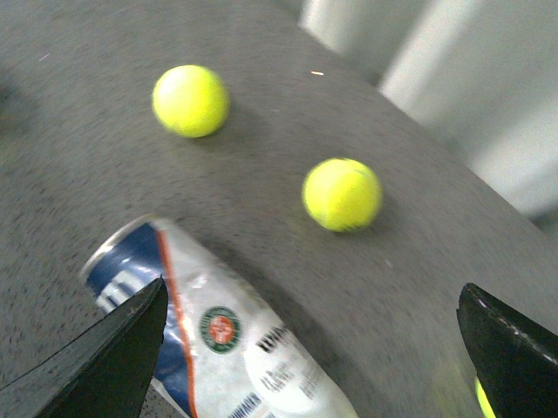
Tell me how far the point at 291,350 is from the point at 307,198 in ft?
0.466

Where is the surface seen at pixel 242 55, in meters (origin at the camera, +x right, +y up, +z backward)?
(-0.045, 0.195, -0.425)

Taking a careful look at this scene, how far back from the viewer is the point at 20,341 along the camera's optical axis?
24.8cm

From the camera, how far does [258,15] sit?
0.465 meters

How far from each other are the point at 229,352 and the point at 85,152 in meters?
0.239

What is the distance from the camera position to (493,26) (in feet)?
1.027

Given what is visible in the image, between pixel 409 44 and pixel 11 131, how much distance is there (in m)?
0.419

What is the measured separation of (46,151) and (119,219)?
0.099 metres

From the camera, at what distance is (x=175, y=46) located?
16.12 inches

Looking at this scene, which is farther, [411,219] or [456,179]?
[456,179]

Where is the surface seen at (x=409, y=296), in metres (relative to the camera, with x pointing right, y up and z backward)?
(0.122, -0.078, -0.325)

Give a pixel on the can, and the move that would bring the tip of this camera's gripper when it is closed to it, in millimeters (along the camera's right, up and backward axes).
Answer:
(219,340), offset (-44, -54, -108)

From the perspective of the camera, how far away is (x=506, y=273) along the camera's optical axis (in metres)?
0.360

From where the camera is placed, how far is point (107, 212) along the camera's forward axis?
30.3 cm

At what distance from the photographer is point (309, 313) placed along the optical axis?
299mm

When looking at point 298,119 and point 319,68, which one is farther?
point 319,68

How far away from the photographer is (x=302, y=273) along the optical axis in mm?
315

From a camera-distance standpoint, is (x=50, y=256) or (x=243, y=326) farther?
(x=50, y=256)
